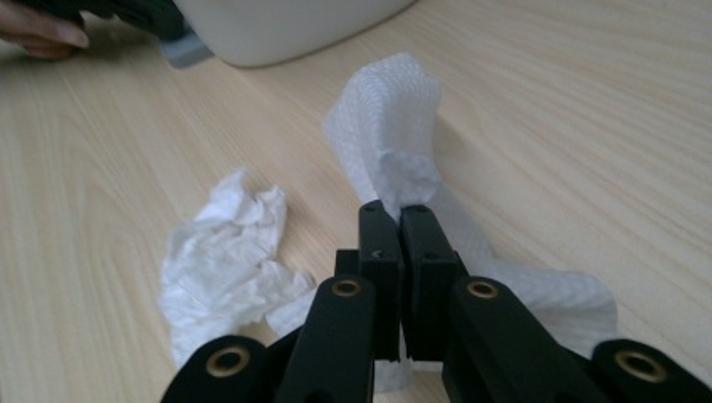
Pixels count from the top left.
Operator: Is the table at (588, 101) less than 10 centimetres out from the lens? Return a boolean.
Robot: False
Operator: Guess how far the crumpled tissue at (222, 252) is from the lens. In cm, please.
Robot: 15.7
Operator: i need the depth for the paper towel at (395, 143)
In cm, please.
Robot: 12.6
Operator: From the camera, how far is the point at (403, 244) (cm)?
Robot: 9.3
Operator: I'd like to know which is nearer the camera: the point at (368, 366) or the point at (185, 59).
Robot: point at (368, 366)
